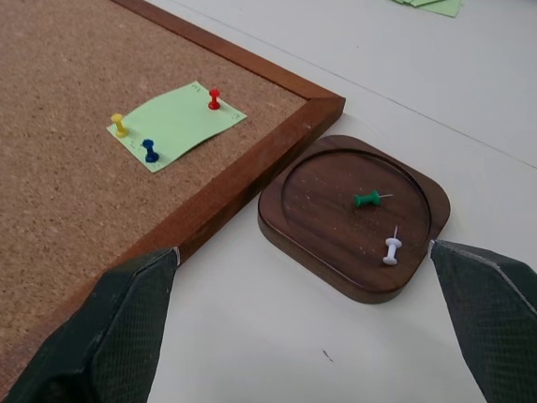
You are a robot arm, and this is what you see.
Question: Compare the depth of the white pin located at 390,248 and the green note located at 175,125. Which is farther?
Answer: the green note

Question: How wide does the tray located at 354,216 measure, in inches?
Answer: 3.5in

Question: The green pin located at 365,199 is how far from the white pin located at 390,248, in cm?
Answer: 3.2cm

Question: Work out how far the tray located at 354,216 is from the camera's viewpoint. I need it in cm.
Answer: 20.0cm

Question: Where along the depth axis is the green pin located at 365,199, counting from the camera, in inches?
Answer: 7.9in

